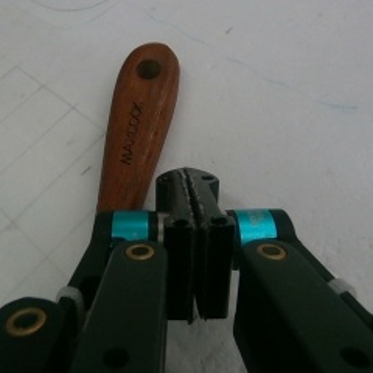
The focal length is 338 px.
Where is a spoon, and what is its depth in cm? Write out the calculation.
Pixel: (137, 117)
Edges: (109, 124), (166, 134)
Size in pixels = sqrt((166 - 109)^2 + (134 - 124)^2) = 58 px
Physical size: about 2.0 cm
Depth = focal length * physical size / size in pixels = 338 * 2.0 / 58 = 11.7 cm
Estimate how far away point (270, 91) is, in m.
0.127
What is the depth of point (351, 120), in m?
0.117
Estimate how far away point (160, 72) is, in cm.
12.2
